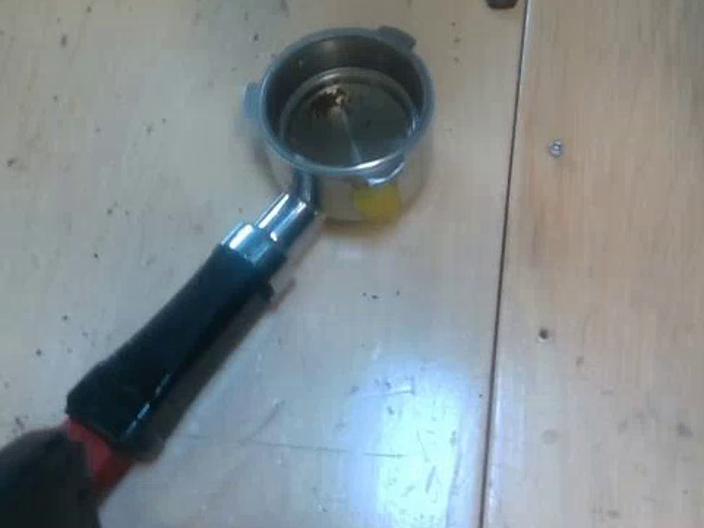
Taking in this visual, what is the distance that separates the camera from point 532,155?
324 millimetres

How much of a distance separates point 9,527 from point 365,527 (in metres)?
0.20

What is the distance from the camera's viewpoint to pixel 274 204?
0.31 metres

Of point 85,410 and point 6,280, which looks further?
point 6,280

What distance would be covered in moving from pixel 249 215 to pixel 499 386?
10.8cm

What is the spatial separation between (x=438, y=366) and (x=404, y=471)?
37 millimetres

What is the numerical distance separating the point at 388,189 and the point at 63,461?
19.5 centimetres

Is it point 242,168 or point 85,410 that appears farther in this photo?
point 242,168

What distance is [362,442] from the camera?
0.970 feet

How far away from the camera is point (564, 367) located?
0.980 ft

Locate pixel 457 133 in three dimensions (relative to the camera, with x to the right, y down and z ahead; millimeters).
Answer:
(39, -48, 329)

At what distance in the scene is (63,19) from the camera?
1.156 ft

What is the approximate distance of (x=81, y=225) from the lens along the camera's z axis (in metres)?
0.33

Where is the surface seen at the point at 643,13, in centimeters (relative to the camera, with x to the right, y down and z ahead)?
(11.2, -9.6, 34.0)

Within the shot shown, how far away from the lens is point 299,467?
29.4 centimetres

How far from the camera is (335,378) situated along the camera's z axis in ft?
0.99

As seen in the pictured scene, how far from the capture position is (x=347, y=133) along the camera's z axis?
0.31 meters

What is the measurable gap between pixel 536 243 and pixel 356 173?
76mm

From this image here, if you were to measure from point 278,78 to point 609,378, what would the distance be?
0.15 m

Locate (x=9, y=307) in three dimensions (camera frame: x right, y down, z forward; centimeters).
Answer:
(-11.9, 1.5, 31.7)
